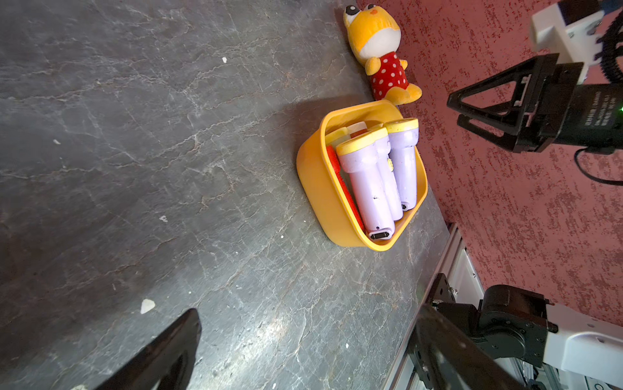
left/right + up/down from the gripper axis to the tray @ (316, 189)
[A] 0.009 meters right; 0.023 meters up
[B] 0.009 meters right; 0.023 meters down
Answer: [B] 0.009 meters right; 0.023 meters down
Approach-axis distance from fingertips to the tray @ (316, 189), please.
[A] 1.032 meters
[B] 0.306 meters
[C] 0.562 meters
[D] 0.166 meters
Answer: [D] 0.166 meters
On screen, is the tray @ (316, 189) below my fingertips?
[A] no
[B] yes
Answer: [A] no
